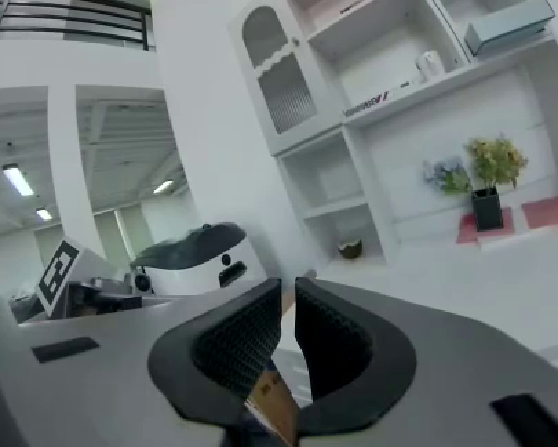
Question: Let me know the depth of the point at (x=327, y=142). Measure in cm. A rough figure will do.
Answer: Estimated at 74 centimeters.

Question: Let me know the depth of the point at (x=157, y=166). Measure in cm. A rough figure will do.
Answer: Estimated at 432 centimeters.

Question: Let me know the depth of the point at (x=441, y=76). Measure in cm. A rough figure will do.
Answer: Estimated at 37 centimeters.

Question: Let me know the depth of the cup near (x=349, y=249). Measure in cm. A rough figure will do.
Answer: Estimated at 82 centimeters.

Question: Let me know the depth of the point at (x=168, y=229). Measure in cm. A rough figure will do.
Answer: Estimated at 620 centimeters.

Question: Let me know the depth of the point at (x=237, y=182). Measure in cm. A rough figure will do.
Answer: Estimated at 133 centimeters.

